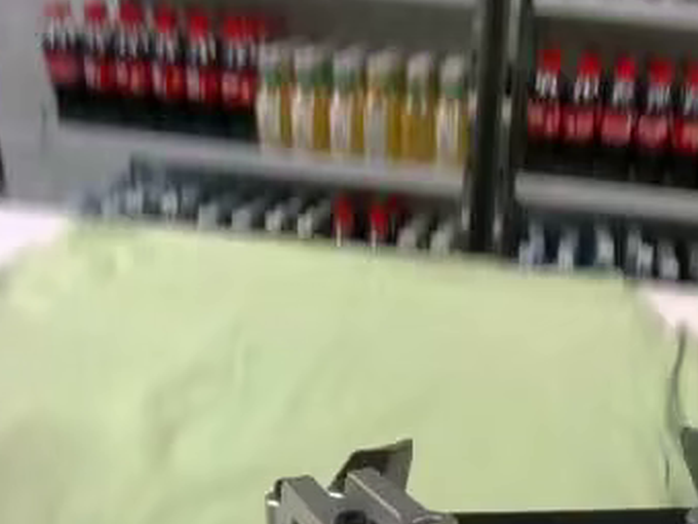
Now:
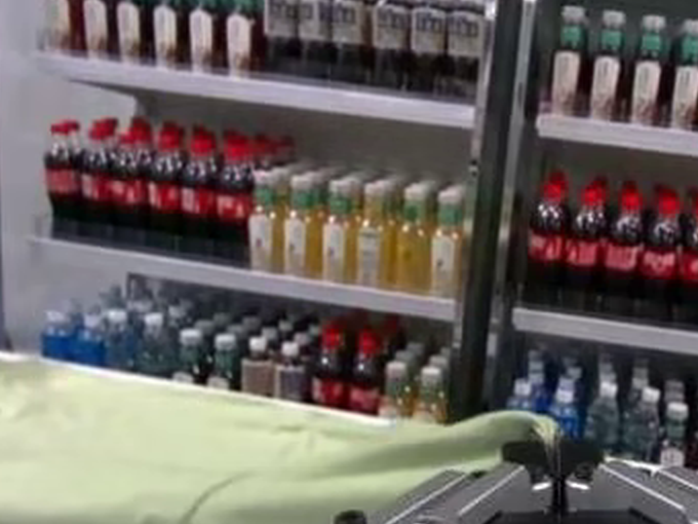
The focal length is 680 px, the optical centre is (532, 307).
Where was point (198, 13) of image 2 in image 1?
out of view
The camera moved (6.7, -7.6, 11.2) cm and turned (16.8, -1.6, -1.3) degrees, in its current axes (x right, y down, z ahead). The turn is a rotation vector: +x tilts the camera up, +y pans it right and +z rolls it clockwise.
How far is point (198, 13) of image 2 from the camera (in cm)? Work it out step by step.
Match in image 1: out of view, so can't triangulate
Depth ≈ 127.2 cm
